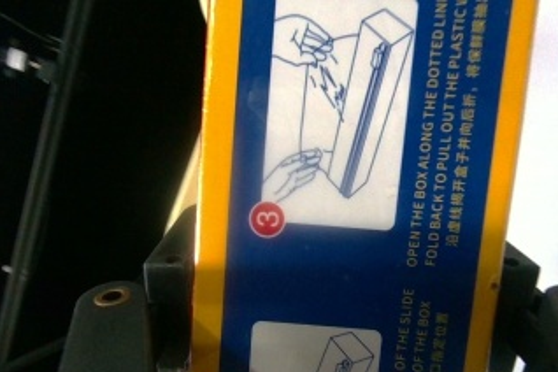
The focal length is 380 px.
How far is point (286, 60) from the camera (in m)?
0.067
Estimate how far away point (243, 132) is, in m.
0.069
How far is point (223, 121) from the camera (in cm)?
6.9
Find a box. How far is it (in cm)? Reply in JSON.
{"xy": [365, 90], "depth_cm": 6.7}
